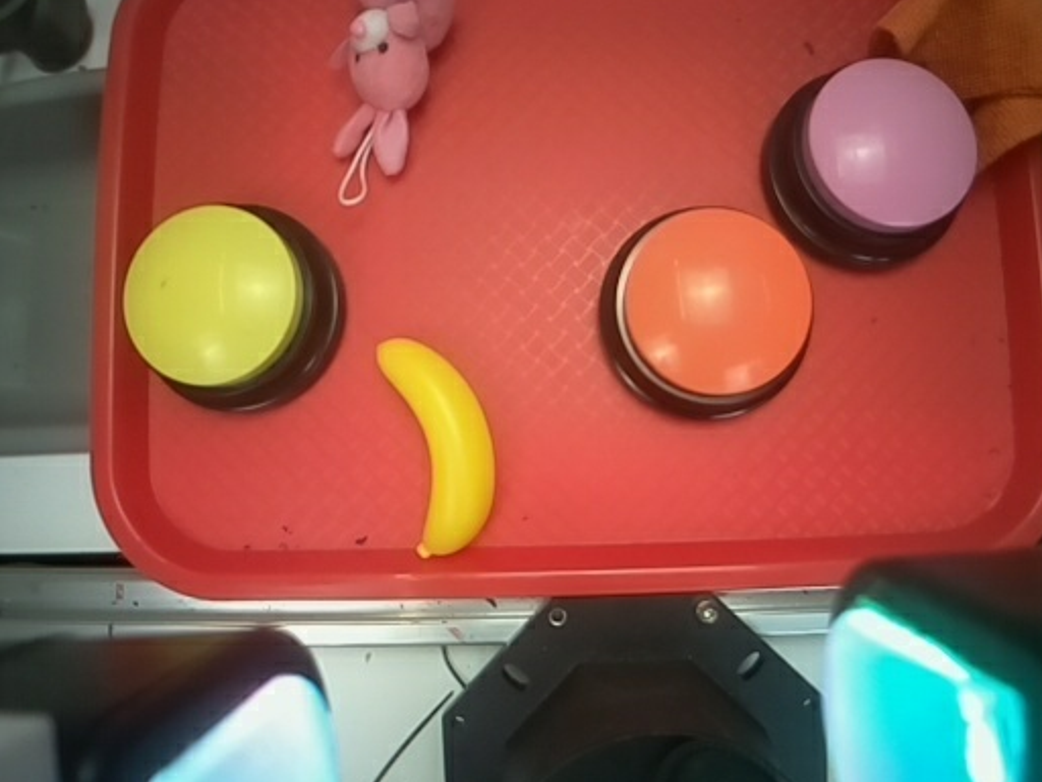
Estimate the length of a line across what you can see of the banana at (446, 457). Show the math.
Real size ≈ 8.2 cm
Endpoints: (422, 344), (465, 543)
Apparent size = √((465 − 422)² + (543 − 344)²) = 204 px
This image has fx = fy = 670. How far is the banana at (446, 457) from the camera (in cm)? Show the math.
Depth = focal length × real size ÷ apparent size = 670 × 8.2 ÷ 204 = 26.9 cm
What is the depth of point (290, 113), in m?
0.287
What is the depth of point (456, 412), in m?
0.263
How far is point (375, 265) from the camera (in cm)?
28.4
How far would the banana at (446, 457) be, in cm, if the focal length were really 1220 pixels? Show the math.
Depth = focal length × real size ÷ apparent size = 1220 × 8.2 ÷ 204 = 49.0 cm
